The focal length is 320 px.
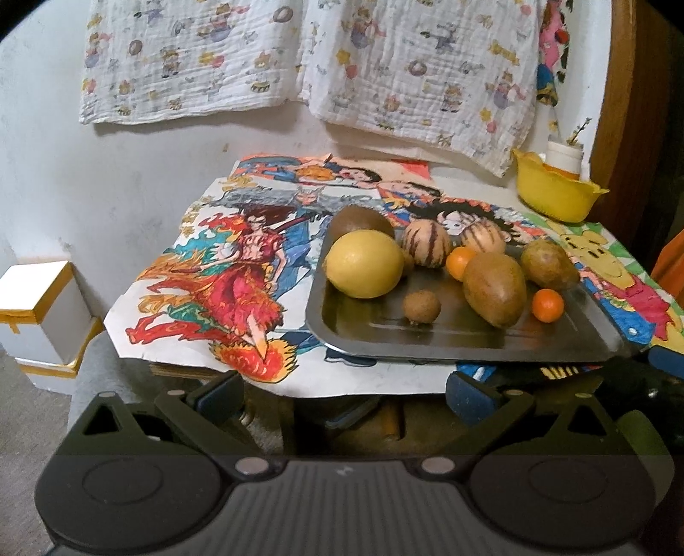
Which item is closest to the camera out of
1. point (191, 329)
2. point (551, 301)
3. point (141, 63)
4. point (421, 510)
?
point (421, 510)

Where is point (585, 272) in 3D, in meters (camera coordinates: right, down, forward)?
(0.323, -0.032, 0.335)

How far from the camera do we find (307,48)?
1.454ft

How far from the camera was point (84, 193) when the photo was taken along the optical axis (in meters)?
0.569

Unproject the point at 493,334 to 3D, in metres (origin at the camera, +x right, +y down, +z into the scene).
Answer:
(0.126, 0.032, 0.248)

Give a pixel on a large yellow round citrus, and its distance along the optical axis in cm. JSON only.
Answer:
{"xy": [364, 264], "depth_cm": 23.8}

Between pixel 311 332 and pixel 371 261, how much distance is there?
0.228ft

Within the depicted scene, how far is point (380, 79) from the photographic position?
0.483 m

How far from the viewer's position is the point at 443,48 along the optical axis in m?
0.446

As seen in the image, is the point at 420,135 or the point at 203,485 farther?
the point at 420,135

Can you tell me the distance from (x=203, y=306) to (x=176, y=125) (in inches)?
20.47

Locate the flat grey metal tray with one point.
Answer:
[428,342]

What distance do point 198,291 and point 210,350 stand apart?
0.293ft

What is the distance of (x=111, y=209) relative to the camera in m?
0.611

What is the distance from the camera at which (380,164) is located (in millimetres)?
607

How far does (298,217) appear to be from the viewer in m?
0.363

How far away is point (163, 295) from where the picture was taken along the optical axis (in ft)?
0.731

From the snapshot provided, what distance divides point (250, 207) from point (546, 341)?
1.177ft

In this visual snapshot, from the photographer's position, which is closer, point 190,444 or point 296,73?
point 190,444

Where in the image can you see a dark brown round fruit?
[360,223]
